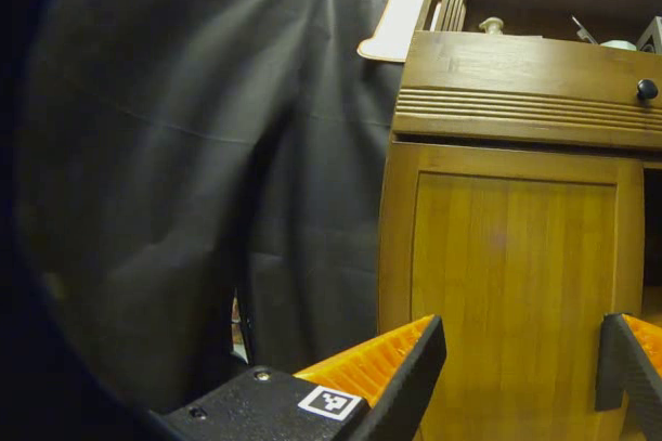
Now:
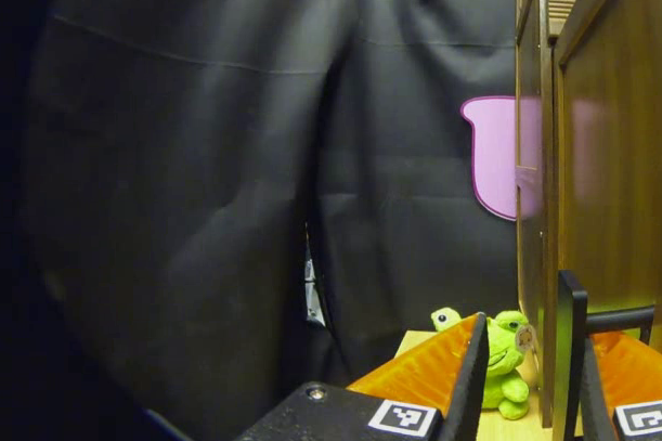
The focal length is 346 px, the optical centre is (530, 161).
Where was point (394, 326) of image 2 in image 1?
hidden
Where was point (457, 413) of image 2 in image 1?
on the gripper
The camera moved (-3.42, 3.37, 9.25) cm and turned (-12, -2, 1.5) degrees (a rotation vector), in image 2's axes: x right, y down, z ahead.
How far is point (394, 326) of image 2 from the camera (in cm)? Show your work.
Same point in image 1: hidden, so can't triangulate
Estimated depth ≈ 56.6 cm
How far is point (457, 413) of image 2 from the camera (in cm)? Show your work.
Same point in image 1: it moves with the camera, so can't triangulate
Estimated depth ≈ 6.8 cm
